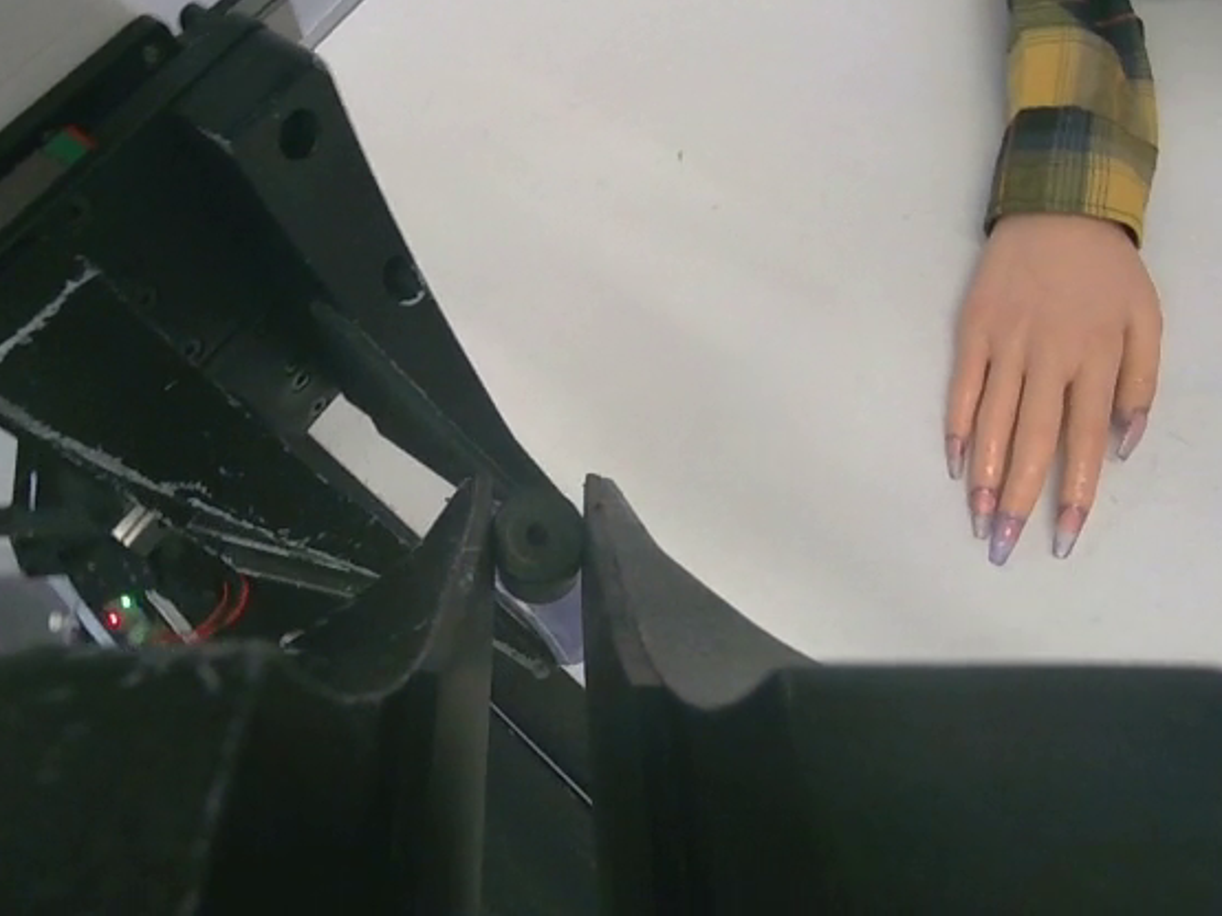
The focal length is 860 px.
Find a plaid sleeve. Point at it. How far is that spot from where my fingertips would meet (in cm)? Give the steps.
Where the fingertips would meet: at (538, 500), depth ≈ 14.9 cm
Plaid sleeve: at (1079, 133), depth ≈ 41.5 cm
Forward = object depth - fingertip depth = 41.5 - 14.9 = 26.6 cm
Right of the fingertips ≈ 26.1 cm
Down from the fingertips ≈ -14.7 cm
Total distance = √(forward² + right² + down²) = √(26.6² + 26.1² + (-14.7)²) = 40.1 cm
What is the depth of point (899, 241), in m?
0.467
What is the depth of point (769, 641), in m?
0.081
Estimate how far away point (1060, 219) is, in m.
0.411
